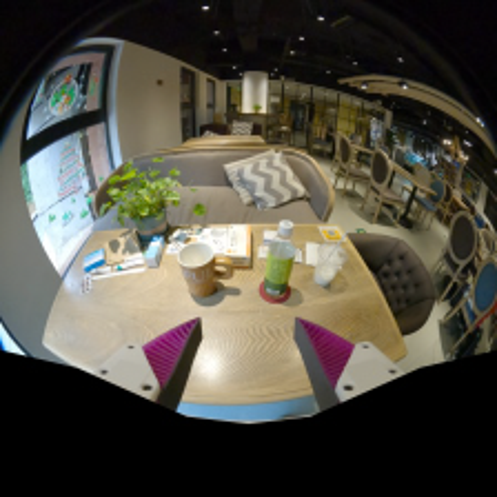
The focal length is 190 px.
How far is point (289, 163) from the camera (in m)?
1.420
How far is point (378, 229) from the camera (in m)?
2.138
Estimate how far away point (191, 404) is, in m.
0.282
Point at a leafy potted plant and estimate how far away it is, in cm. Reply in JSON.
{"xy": [143, 198], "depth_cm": 54.1}
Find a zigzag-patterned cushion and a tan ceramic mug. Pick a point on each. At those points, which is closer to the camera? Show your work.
Zigzag-patterned cushion: pixel (271, 183), depth ≈ 130.1 cm
Tan ceramic mug: pixel (205, 274), depth ≈ 43.6 cm
Compare the depths: 43.6 < 130.1
Closer to the camera: tan ceramic mug
